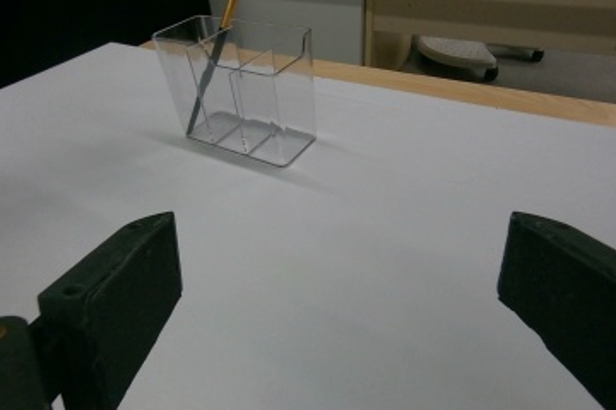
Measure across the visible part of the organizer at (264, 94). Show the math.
Physical span ≈ 13.1 cm
Edge pixels: (171, 91), (313, 91)
Apparent span = 313 − 171 = 142 px
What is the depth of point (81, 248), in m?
0.271
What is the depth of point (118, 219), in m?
0.292
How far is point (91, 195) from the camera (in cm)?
31.6
